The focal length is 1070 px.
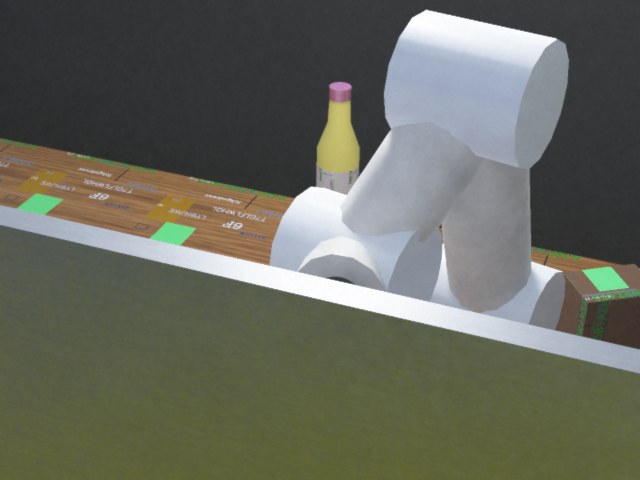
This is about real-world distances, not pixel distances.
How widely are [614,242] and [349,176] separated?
2.042 ft

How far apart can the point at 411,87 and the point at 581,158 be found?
1029 millimetres

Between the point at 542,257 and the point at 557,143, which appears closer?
the point at 542,257

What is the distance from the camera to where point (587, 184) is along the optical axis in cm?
184.9

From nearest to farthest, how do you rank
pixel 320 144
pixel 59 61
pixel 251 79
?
pixel 320 144
pixel 251 79
pixel 59 61

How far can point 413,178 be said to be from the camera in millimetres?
890

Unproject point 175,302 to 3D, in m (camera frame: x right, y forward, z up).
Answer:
(-0.083, 0.616, -0.036)

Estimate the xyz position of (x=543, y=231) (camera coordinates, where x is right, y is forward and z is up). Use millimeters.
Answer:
(402, 1923, 15)

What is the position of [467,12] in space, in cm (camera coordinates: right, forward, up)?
(24.5, 177.9, 37.8)

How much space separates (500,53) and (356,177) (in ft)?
2.210

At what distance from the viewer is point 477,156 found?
888 mm

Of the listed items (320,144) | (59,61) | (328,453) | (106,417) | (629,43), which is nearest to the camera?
(328,453)

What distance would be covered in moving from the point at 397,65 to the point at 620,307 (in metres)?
0.452

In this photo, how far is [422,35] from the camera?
874mm

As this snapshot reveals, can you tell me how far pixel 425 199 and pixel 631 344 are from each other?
42.9 centimetres

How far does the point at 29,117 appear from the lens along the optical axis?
223.2 cm

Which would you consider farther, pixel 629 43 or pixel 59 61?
pixel 59 61

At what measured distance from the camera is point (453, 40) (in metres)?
0.863

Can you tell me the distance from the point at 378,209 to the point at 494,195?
10.7 centimetres

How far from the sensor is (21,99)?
7.273ft

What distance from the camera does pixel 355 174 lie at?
1.502 meters

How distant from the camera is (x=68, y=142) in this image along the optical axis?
222.6 centimetres
